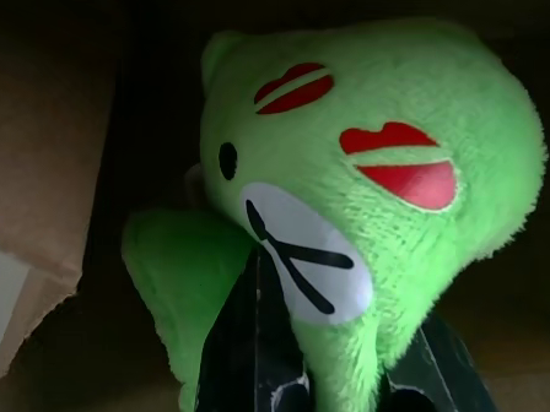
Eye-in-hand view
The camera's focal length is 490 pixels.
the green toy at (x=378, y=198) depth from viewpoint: 7cm.
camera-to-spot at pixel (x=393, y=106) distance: 7cm.
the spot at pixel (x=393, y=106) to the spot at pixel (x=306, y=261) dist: 3cm.
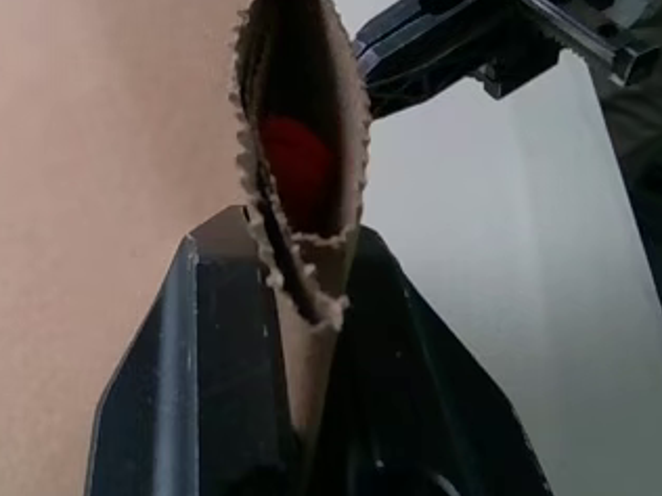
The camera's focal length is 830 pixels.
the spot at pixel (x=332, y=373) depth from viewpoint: 7cm.
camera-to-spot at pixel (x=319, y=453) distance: 7cm.
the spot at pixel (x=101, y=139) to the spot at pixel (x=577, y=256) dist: 23cm.
